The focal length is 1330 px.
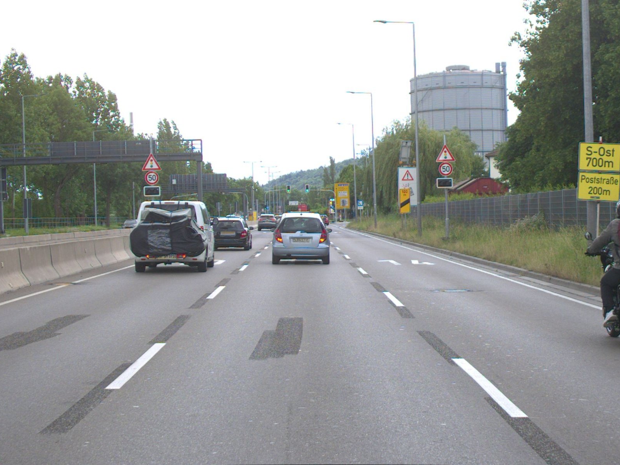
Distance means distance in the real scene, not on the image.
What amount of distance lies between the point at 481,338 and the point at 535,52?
52.2 metres

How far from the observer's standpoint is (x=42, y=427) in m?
9.52

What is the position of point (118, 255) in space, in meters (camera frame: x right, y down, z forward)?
(-5.77, 0.68, 40.15)

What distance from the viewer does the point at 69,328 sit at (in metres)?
17.5

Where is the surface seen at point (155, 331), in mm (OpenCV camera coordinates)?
(-2008, 1280, 17317)

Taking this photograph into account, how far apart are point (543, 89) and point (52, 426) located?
55.2m

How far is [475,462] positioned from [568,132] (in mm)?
58814

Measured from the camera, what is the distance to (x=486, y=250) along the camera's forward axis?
147 feet

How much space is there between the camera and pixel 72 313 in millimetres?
20230

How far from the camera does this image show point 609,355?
14.3 metres

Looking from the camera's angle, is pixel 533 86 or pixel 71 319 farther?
pixel 533 86

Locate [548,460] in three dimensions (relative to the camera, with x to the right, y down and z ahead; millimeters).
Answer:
(1483, 1410, 8235)

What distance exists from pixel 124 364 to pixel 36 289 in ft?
44.0

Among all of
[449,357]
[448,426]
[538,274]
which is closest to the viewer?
[448,426]

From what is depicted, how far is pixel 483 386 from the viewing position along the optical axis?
11752 millimetres

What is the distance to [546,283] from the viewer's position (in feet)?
95.2

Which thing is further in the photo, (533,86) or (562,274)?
(533,86)

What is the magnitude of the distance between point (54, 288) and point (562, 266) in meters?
11.2

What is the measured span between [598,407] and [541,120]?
54286 millimetres

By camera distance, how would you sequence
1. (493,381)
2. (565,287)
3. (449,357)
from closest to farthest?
1. (493,381)
2. (449,357)
3. (565,287)

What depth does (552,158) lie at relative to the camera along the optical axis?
217ft

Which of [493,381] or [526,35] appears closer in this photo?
[493,381]

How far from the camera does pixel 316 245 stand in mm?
39295
